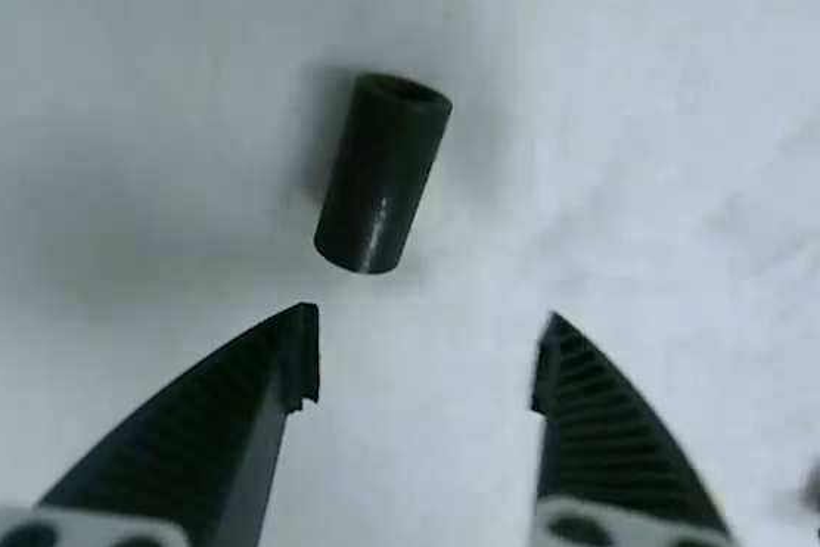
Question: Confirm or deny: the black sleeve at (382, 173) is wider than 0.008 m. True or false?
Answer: True

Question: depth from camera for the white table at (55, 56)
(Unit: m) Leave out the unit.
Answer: 0.142

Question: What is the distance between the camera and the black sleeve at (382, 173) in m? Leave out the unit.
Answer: 0.134

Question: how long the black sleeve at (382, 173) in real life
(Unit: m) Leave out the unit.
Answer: 0.042

